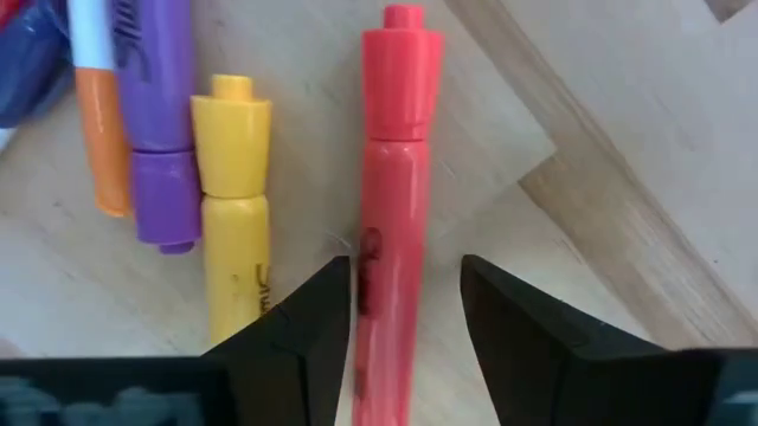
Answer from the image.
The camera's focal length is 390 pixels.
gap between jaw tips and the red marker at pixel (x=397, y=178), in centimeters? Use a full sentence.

The red marker at pixel (x=397, y=178) is located 3.4 centimeters from the end effector's fingertips.

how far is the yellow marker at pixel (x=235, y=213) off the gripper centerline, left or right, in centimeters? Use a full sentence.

Measured left/right from the fingertips, the yellow marker at pixel (x=235, y=213) sits 4.7 centimeters to the left.

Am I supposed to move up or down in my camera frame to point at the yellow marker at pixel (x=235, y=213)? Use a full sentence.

Pointing the TCP at the yellow marker at pixel (x=235, y=213) means moving it in the image up.

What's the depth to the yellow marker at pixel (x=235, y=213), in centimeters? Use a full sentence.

The camera is separated from the yellow marker at pixel (x=235, y=213) by 9.7 centimeters.

